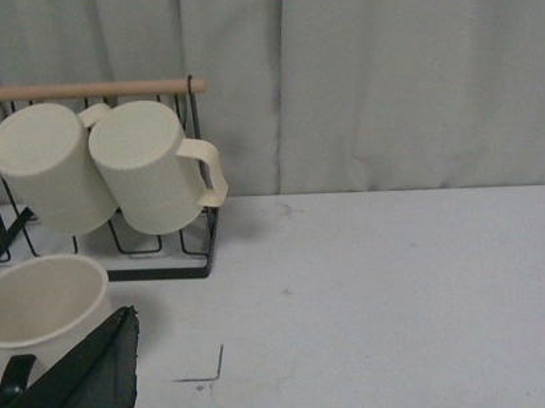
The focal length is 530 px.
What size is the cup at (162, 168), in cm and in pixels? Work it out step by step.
True size ≈ 11.7 cm
Edges: (126, 103), (191, 220)
Size in pixels = sqrt((191 - 126)^2 + (220 - 103)^2) = 134 px
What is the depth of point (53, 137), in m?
0.42
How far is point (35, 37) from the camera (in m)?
0.50
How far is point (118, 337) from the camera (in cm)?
8.9
